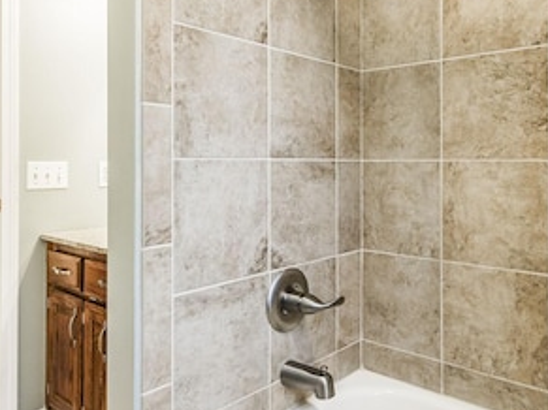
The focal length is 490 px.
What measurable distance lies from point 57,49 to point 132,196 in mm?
1559

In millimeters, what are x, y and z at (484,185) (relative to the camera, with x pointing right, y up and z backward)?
(598, 59, -1338)

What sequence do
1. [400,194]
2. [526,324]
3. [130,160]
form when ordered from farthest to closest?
[400,194], [526,324], [130,160]

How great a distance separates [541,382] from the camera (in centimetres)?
129

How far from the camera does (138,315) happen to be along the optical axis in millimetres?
1097

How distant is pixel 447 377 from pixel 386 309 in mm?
265

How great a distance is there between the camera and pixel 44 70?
2261 millimetres

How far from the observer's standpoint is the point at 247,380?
133 cm

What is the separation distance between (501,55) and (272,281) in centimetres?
88

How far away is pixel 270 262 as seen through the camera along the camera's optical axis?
136cm

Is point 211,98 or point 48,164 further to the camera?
point 48,164

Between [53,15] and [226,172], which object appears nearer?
[226,172]

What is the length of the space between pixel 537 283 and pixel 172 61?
1.08m

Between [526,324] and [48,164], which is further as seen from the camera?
[48,164]

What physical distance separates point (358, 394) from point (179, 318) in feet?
2.24

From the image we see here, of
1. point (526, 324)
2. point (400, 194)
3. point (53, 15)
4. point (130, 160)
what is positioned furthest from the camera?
point (53, 15)

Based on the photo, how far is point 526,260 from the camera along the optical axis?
1.28 m

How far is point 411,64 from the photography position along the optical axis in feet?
4.82

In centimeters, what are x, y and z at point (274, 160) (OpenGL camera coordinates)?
(1, 13, -135)

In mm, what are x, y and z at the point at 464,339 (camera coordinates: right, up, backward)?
(559, -385, -1428)

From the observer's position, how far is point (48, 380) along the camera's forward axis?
2.33 m

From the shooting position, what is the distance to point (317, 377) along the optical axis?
4.38 feet

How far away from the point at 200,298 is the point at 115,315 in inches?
7.4
